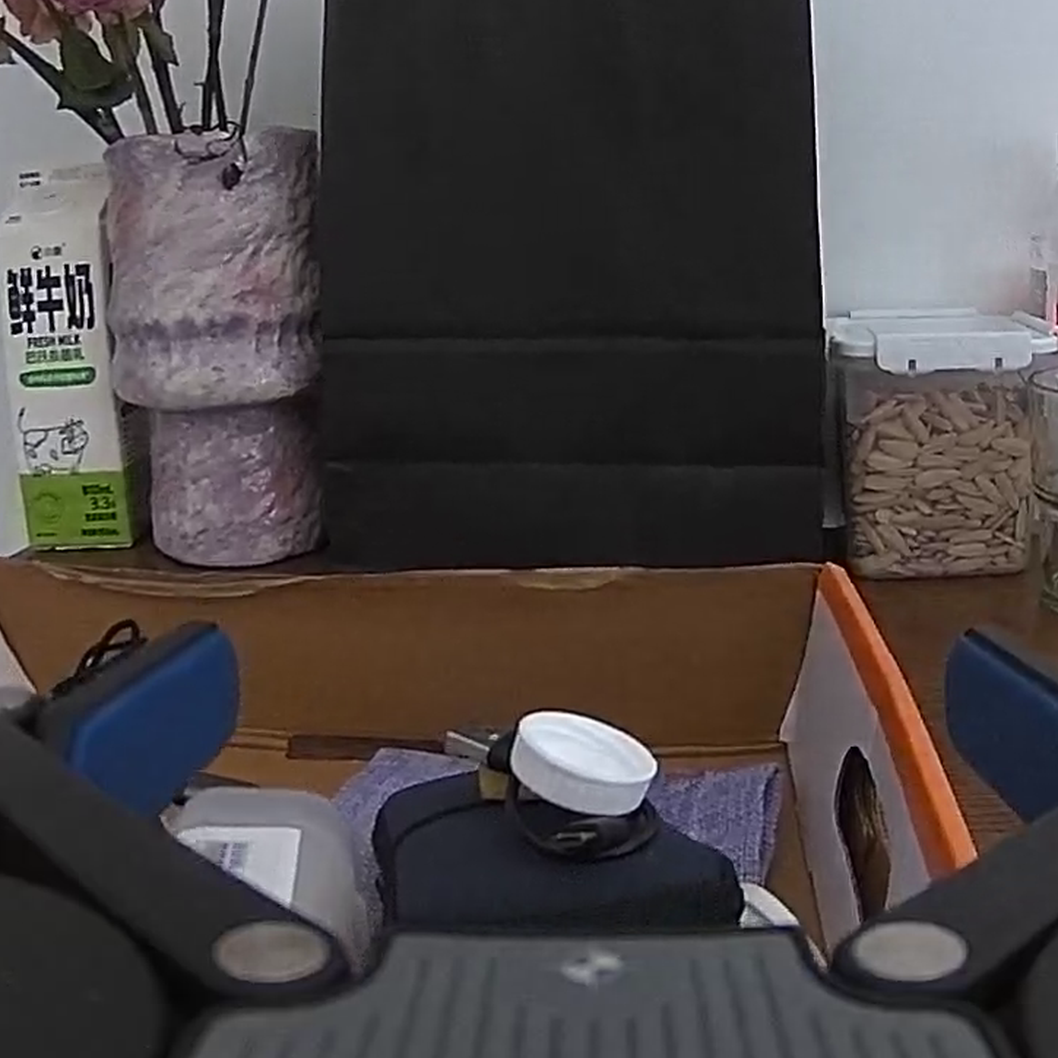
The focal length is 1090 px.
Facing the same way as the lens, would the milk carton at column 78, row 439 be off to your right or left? Left
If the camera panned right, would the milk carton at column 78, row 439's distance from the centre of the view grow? Yes
